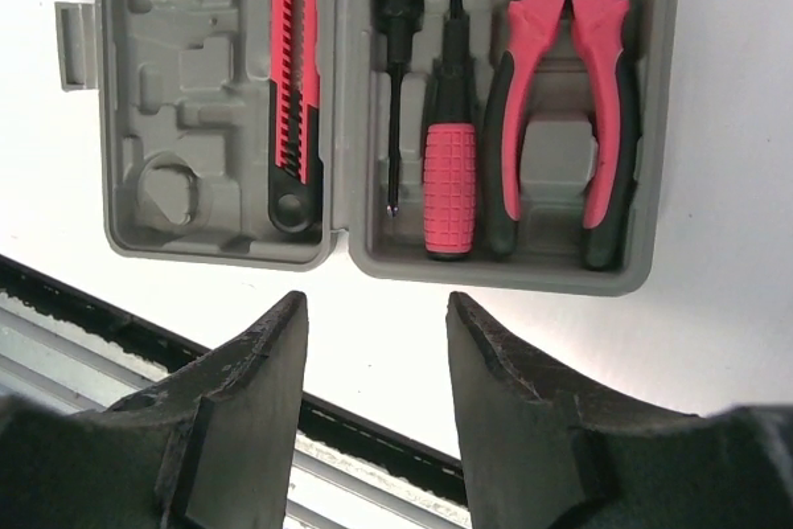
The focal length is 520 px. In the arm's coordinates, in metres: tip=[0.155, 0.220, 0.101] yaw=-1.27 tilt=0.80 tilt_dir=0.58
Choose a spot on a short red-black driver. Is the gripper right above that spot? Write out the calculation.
Short red-black driver: pixel (451, 183)
Where the gripper would land: (422, 259)
Gap right in the picture ≈ 0.012 m
Gap up in the picture ≈ 0.032 m
Picture right, in the arm's axes = (cos(yaw), sin(yaw)) = (cos(-1.27), sin(-1.27)) = (0.296, -0.955)
Picture up, in the arm's axes = (-sin(yaw), cos(yaw)) = (0.955, 0.296)
Move = gap right × picture right + gap up × picture up = 0.012 × (0.296, -0.955) + 0.032 × (0.955, 0.296) = (0.034, -0.002) m
New position = tip + move = (0.155, 0.220) + (0.034, -0.002) = (0.189, 0.218) m
Length of the move = √(0.034² + (-0.002)²) = 0.034 m
Lined up (within 0.02 m)? 0.034 ≥ 0.02, so no
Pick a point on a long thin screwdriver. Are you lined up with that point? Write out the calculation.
Long thin screwdriver: pixel (394, 70)
Where the gripper would land: (422, 259)
Gap right in the picture ≈ -0.015 m
Gap up in the picture ≈ 0.079 m
Picture right, in the arm's axes = (cos(yaw), sin(yaw)) = (cos(-1.27), sin(-1.27)) = (0.296, -0.955)
Picture up, in the arm's axes = (-sin(yaw), cos(yaw)) = (0.955, 0.296)
Move = gap right × picture right + gap up × picture up = -0.015 × (0.296, -0.955) + 0.079 × (0.955, 0.296) = (0.071, 0.038) m
New position = tip + move = (0.155, 0.220) + (0.071, 0.038) = (0.226, 0.258) m
Length of the move = √(0.071² + 0.038²) = 0.081 m
Lined up (within 0.02 m)? 0.081 ≥ 0.02, so no
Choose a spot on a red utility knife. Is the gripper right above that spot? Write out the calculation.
Red utility knife: pixel (296, 70)
Where the gripper would land: (422, 259)
Gap right in the picture ≈ -0.061 m
Gap up in the picture ≈ 0.082 m
Picture right, in the arm's axes = (cos(yaw), sin(yaw)) = (cos(-1.27), sin(-1.27)) = (0.296, -0.955)
Picture up, in the arm's axes = (-sin(yaw), cos(yaw)) = (0.955, 0.296)
Move = gap right × picture right + gap up × picture up = -0.061 × (0.296, -0.955) + 0.082 × (0.955, 0.296) = (0.060, 0.083) m
New position = tip + move = (0.155, 0.220) + (0.060, 0.083) = (0.215, 0.303) m
Length of the move = √(0.060² + 0.083²) = 0.102 m
Lined up (within 0.02 m)? 0.102 ≥ 0.02, so no
